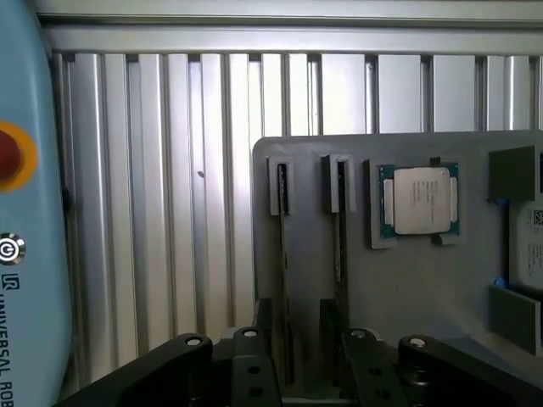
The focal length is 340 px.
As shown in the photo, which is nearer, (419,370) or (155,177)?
(419,370)

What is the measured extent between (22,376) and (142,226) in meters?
0.105

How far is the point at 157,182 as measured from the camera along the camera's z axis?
0.224 metres

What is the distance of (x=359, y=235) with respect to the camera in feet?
0.735

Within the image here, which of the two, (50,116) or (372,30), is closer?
(50,116)

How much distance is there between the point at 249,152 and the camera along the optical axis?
226 mm

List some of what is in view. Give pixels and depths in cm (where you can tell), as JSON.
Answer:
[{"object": "red button", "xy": [8, 156]}, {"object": "grey parts tray", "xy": [424, 288], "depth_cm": 22.9}, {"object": "processor chip", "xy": [417, 200], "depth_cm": 21.2}]

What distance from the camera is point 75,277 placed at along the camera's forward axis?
0.221 metres

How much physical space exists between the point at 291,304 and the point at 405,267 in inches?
3.24

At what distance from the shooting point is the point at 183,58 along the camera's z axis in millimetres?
221

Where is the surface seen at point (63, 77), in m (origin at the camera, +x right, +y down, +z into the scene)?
(-0.137, -0.086, 0.218)

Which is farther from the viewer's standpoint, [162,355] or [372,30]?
[372,30]

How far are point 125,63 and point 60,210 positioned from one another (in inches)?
4.13

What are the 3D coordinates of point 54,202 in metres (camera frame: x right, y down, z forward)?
(-0.119, -0.003, 0.183)

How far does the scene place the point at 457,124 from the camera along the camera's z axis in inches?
9.18

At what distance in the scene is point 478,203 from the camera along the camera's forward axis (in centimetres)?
22.9

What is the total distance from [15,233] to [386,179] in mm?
216

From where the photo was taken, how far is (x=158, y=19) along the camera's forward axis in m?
0.220
